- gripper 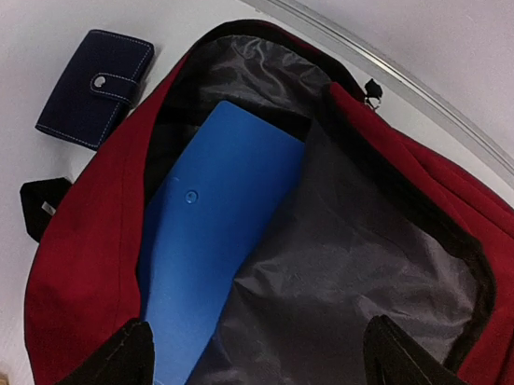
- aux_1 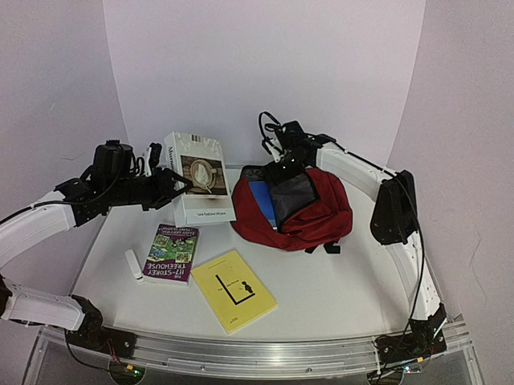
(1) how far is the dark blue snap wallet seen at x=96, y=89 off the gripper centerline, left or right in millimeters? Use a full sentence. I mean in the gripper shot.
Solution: The side offset from the fingertips to the dark blue snap wallet seen at x=96, y=89 works out to 138mm to the left.
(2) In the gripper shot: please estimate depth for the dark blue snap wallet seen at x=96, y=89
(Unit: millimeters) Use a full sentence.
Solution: The image puts the dark blue snap wallet seen at x=96, y=89 at a depth of 235mm.
